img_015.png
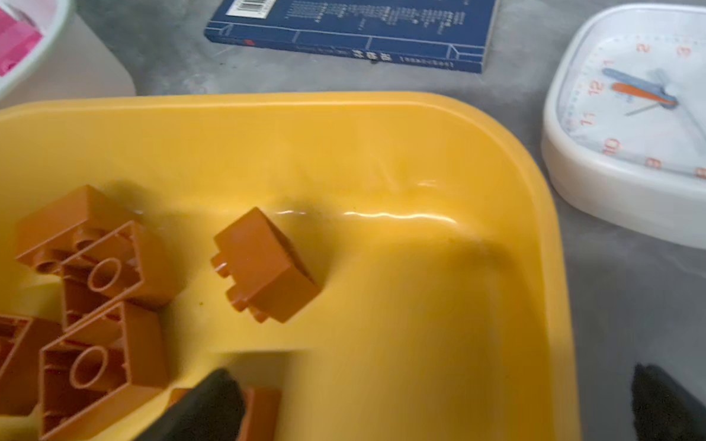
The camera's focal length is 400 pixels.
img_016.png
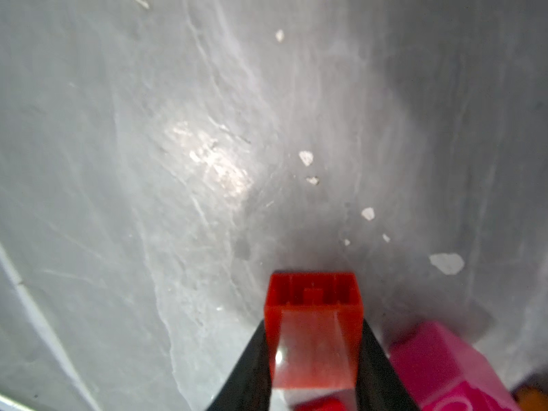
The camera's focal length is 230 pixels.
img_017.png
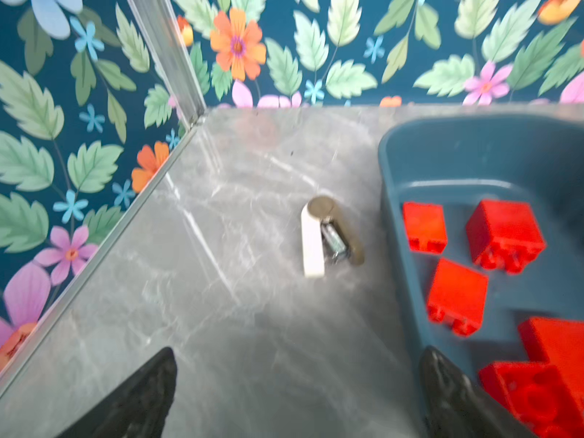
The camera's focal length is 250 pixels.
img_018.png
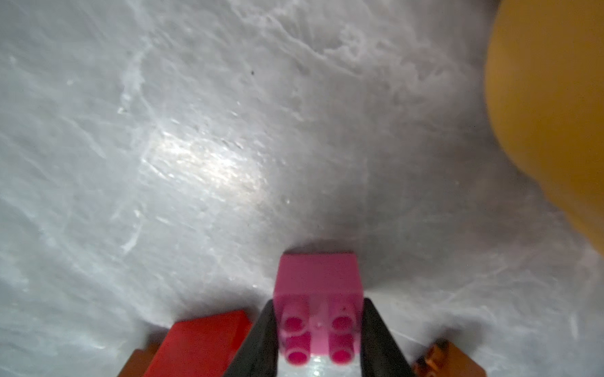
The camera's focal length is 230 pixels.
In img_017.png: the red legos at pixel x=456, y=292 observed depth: 0.162 metres
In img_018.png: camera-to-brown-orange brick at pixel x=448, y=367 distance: 0.106 metres
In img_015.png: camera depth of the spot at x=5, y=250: 0.206 metres
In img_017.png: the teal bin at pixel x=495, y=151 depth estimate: 0.218 metres
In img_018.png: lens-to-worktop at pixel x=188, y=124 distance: 0.078 metres
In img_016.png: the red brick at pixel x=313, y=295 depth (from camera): 0.078 metres
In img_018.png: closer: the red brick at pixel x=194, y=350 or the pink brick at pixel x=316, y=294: the pink brick
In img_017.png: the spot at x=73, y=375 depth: 0.180 metres
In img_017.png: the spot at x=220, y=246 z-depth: 0.236 metres
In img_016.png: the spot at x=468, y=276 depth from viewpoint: 0.078 metres
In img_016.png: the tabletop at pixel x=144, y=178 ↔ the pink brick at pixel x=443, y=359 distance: 0.114 metres
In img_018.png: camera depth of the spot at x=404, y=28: 0.064 metres
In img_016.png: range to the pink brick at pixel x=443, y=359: 0.073 metres
